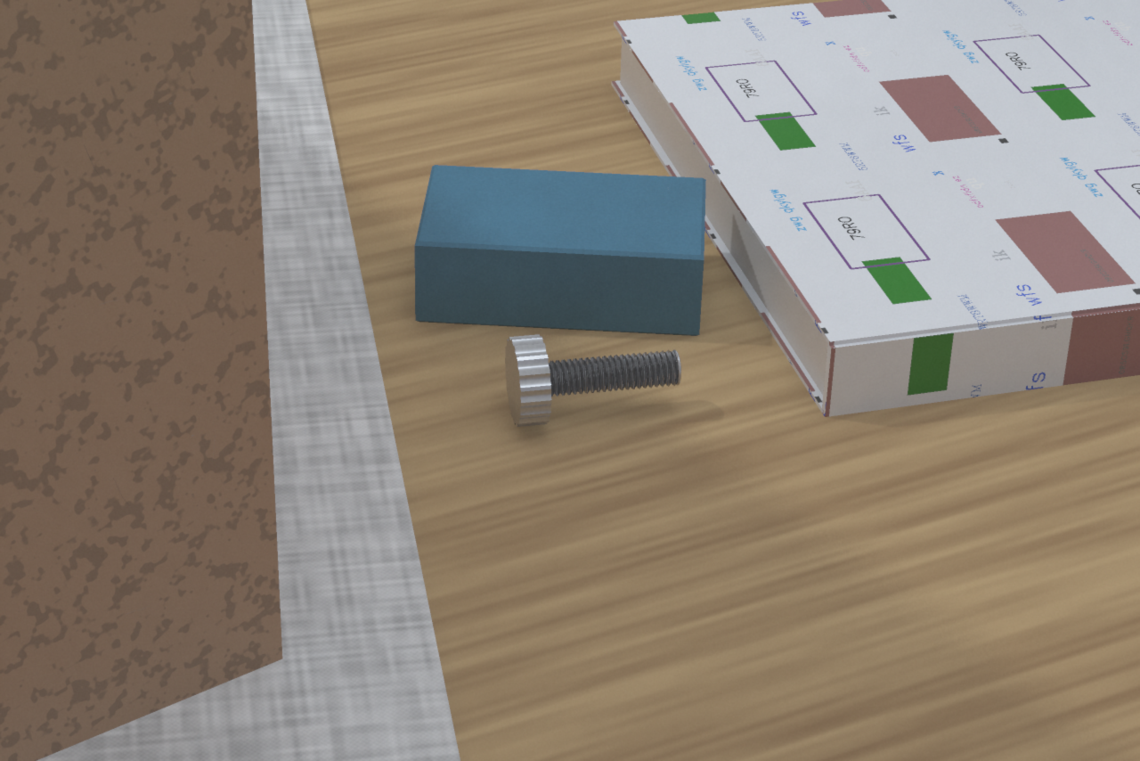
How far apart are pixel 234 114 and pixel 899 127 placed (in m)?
0.256

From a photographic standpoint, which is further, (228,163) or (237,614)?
(237,614)

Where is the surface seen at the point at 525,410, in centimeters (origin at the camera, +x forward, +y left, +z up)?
(53.3, 0.9, -0.6)

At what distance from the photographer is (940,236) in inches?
22.79

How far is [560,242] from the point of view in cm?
56.7

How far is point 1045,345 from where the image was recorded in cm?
55.4

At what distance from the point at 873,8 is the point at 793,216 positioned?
0.398 ft

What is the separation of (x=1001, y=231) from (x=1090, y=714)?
150 millimetres

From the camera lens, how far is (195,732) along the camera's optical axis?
453 mm

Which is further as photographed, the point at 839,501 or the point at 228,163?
the point at 839,501

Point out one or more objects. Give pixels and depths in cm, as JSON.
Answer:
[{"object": "bolt", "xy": [575, 376], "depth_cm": 53.8}]

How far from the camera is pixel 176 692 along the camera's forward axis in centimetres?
45.9

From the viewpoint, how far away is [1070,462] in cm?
53.6

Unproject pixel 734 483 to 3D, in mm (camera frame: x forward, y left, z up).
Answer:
(526, -34, -21)

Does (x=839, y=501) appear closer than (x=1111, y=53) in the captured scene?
Yes

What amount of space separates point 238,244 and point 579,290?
0.160m

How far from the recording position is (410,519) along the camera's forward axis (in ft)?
1.671

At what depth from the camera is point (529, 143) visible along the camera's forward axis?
25.72 inches
